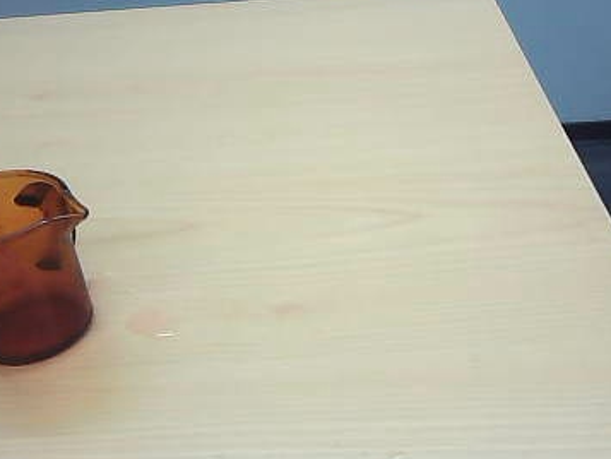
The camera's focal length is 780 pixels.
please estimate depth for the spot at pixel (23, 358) The depth is 32.0 cm.
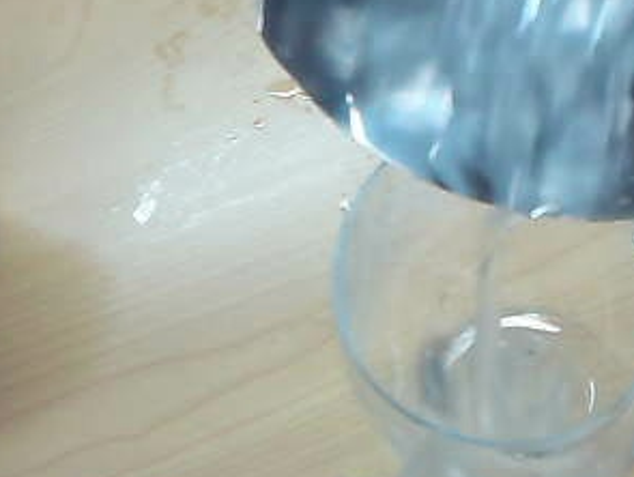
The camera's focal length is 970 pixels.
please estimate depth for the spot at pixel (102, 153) The depth is 44.1 cm.
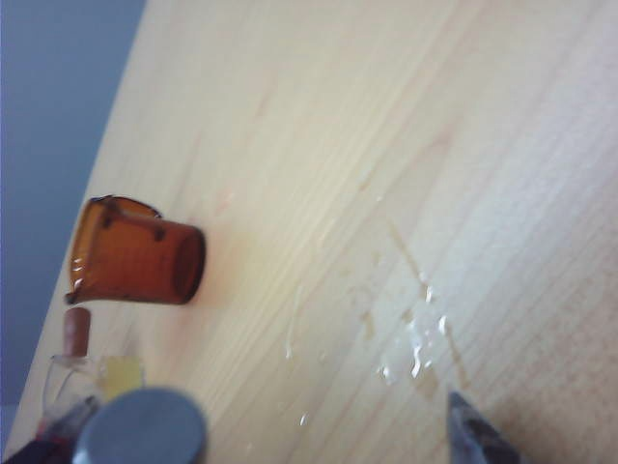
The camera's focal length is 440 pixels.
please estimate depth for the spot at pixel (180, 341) The depth is 26.6 cm.
